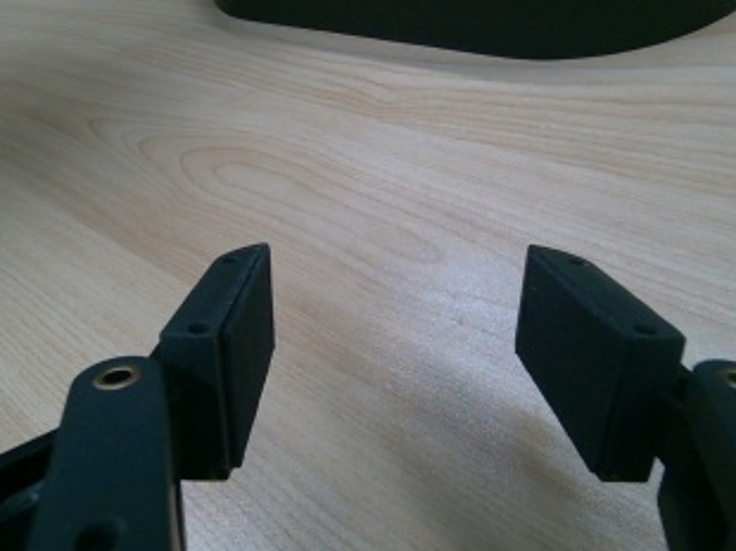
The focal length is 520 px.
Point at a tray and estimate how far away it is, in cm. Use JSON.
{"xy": [495, 13], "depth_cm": 18.8}
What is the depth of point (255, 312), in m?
0.087
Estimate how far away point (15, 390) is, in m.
0.162
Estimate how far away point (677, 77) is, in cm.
17.0
